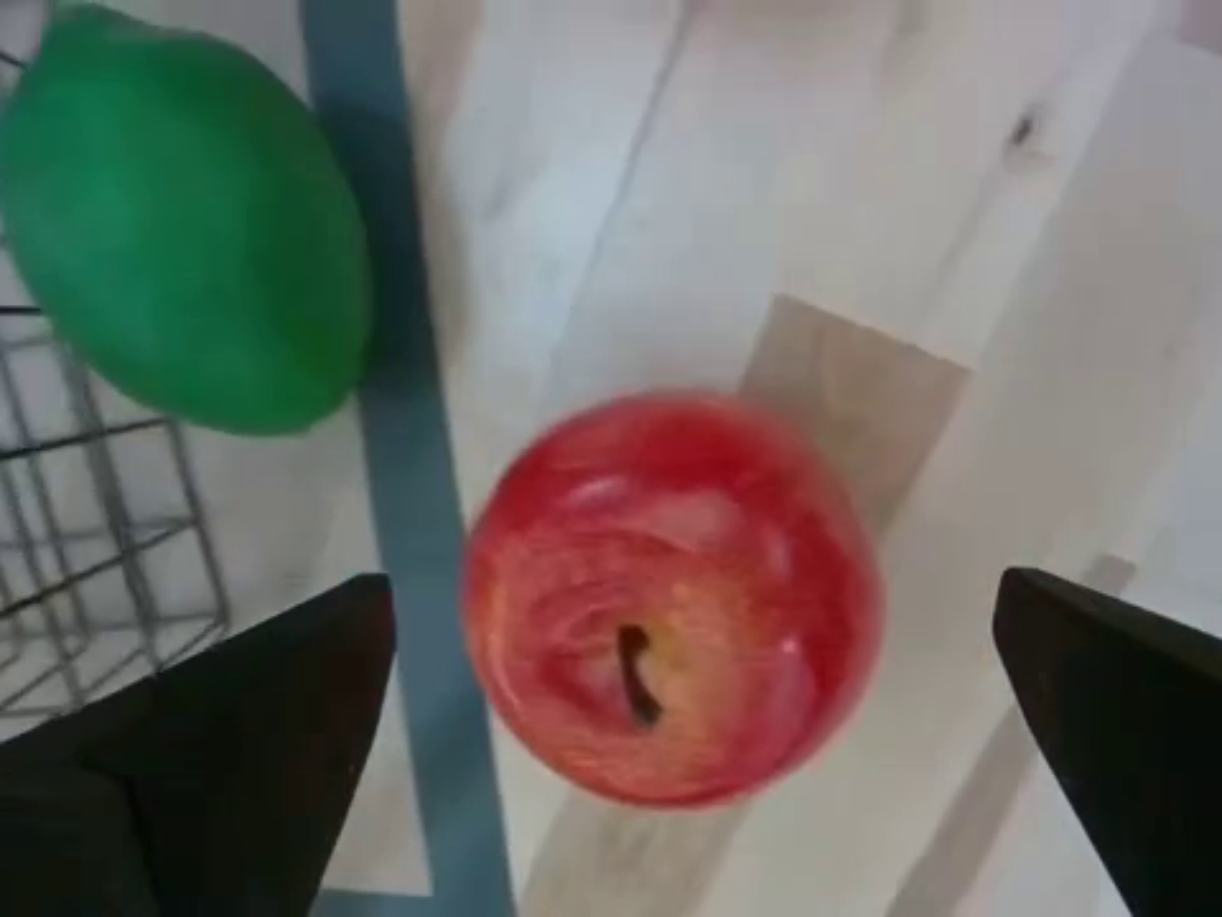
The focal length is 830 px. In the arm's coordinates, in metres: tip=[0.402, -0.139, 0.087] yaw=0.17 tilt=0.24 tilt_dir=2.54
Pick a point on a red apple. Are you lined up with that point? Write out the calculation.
Red apple: pixel (670, 599)
Going straight down, the gripper lands at: (708, 556)
Offset right in the picture ~ -0.006 m
Offset up in the picture ~ -0.008 m
Picture right, in the arm's axes = (cos(yaw), sin(yaw)) = (cos(0.17), sin(0.17)) = (0.986, 0.169)
Picture up, in the arm's axes = (-sin(yaw), cos(yaw)) = (-0.169, 0.986)
Move = offset right * picture right + offset up * picture up = -0.006 * (0.986, 0.169) + (-0.008) * (-0.169, 0.986) = (-0.005, -0.009) m
Goal = tip + move = (0.402, -0.139) + (-0.005, -0.009) = (0.397, -0.148) m
Distance to move = sqrt((-0.005)**2 + (-0.009)**2) = 0.010 m
Lined up (within 0.02 m)? 0.010 < 0.02, so yes
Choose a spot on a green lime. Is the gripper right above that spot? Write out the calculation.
Green lime: pixel (182, 217)
Going straight down, the gripper lands at: (708, 556)
Offset right in the picture ~ -0.096 m
Offset up in the picture ~ 0.056 m
Picture right, in the arm's axes = (cos(yaw), sin(yaw)) = (cos(0.17), sin(0.17)) = (0.986, 0.169)
Picture up, in the arm's axes = (-sin(yaw), cos(yaw)) = (-0.169, 0.986)
Move = offset right * picture right + offset up * picture up = -0.096 * (0.986, 0.169) + 0.056 * (-0.169, 0.986) = (-0.104, 0.039) m
Goal = tip + move = (0.402, -0.139) + (-0.104, 0.039) = (0.298, -0.100) m
Distance to move = sqrt((-0.104)**2 + 0.039**2) = 0.111 m
Lined up (within 0.02 m)? 0.111 >= 0.02, so no
